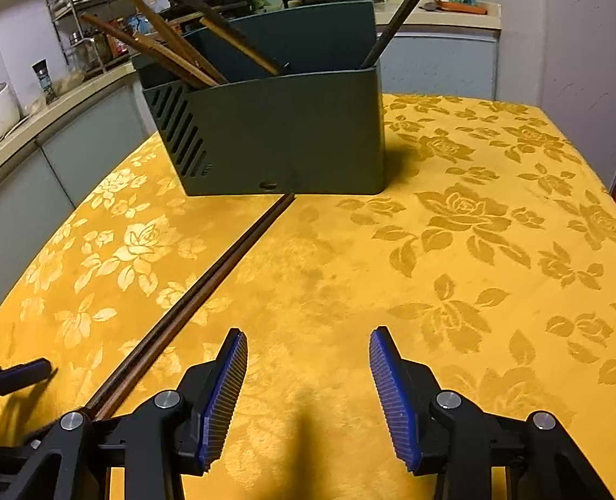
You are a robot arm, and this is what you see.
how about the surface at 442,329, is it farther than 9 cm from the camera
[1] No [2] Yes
2

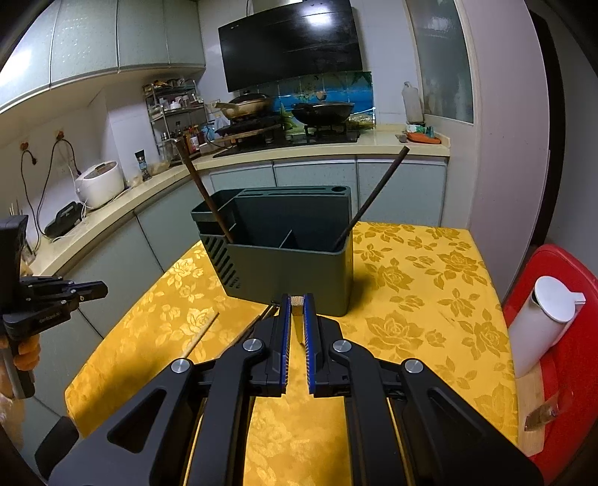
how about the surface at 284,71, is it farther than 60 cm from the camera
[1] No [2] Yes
2

